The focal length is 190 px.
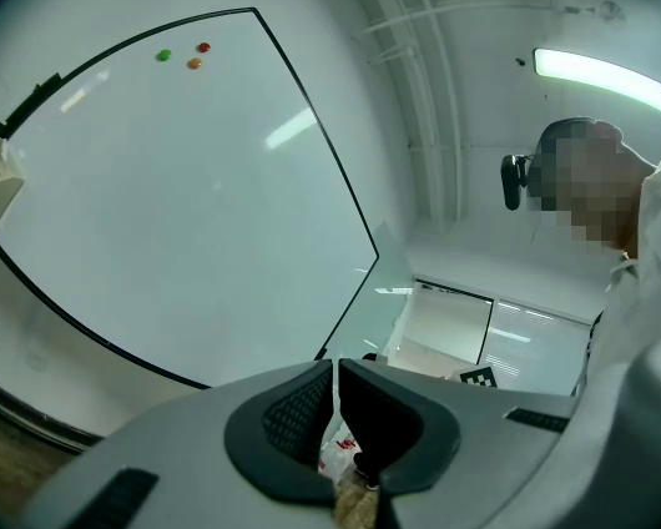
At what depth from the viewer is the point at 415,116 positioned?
167.9cm

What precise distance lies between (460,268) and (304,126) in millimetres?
2264

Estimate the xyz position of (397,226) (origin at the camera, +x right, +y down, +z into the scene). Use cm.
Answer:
(79.3, -45.8, 215.3)

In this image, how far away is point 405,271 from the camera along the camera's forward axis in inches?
77.27

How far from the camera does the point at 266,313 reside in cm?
57.3

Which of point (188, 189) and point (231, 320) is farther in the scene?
point (231, 320)

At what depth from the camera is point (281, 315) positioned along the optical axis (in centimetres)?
61.8

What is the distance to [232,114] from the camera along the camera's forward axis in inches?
14.91

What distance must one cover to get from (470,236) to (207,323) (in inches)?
111.86

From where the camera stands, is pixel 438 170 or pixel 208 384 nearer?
pixel 208 384

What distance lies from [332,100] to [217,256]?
1237mm

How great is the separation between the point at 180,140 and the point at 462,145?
2.53m

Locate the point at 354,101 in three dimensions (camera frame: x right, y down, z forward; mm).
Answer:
(178, -1230, 1166)

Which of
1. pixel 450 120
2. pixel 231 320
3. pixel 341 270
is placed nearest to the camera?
pixel 231 320

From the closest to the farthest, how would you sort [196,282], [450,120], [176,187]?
[176,187] < [196,282] < [450,120]

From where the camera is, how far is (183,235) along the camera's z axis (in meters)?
0.37

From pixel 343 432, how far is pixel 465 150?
3392 millimetres

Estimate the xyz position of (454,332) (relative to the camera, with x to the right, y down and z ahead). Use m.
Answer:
(1.439, 0.781, 1.866)

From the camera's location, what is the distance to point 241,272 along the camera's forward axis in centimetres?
49.2

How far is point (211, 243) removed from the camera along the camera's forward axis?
0.42 meters

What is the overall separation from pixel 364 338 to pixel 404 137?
2.20 metres

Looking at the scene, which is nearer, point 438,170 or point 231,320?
point 231,320

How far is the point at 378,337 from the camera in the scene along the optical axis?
5.241ft
